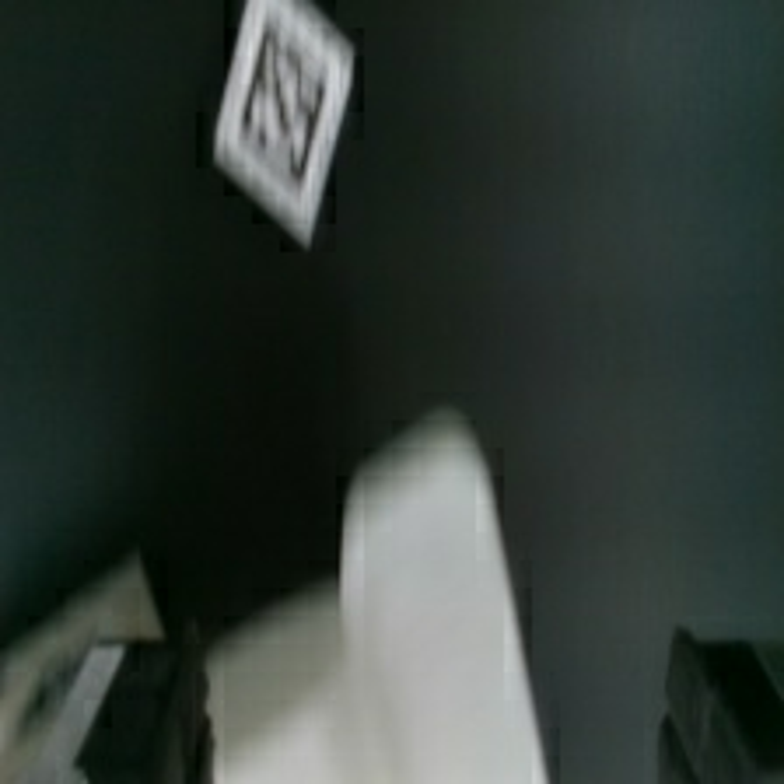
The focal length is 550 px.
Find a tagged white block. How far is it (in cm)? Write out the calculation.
Pixel: (288, 78)
Opposite edges: (225, 103), (337, 131)
Size in the image = √((337 - 225)² + (131 - 103)²) = 115 px
Real size ≈ 3.2 cm
Distance = focal length · real size / size in the image = 550 · 3.2 / 115 = 15.3 cm
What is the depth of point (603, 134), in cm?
20.0
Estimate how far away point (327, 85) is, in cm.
16.1
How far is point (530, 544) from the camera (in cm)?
22.2
